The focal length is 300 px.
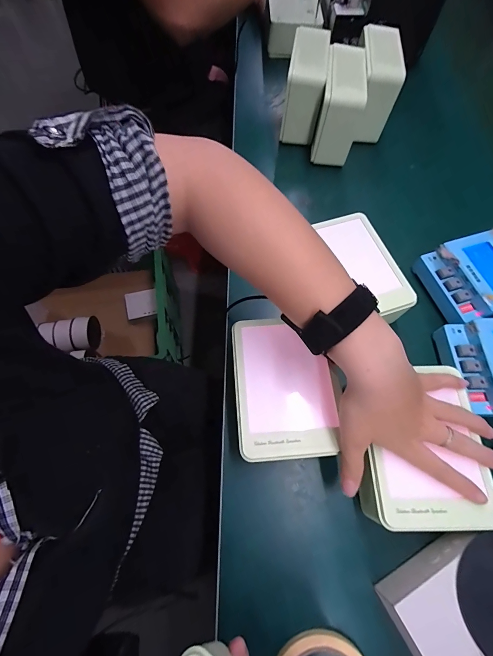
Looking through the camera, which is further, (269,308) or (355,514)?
(269,308)

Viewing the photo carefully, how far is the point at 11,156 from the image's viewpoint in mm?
156

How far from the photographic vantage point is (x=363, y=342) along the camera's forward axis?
217mm

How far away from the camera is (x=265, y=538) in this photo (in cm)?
28.8

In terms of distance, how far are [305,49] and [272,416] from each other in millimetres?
535

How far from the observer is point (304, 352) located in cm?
31.3

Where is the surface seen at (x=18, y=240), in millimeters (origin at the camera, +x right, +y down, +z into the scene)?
(-128, -49, 169)

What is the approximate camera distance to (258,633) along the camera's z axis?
0.845 feet

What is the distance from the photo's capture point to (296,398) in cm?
31.9

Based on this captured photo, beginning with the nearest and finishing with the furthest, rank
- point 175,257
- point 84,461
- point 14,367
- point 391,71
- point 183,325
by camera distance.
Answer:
point 14,367 < point 84,461 < point 391,71 < point 175,257 < point 183,325

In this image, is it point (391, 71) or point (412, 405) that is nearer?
point (412, 405)

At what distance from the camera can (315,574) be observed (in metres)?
0.279

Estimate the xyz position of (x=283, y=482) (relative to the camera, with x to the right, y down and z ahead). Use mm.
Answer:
(38, 157, 306)

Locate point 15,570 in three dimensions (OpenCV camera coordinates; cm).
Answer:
(-12.2, 12.8, 15.9)

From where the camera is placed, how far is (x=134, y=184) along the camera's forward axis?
19.2 cm

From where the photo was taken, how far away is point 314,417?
0.309 meters

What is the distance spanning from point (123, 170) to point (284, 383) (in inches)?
9.44

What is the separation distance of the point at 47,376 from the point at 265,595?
312 millimetres

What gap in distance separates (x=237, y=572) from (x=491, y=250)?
1.510 feet

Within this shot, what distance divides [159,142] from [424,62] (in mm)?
695

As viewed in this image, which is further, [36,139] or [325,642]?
[325,642]

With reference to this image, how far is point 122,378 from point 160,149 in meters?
0.333

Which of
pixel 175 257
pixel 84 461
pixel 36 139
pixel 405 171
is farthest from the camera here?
pixel 175 257
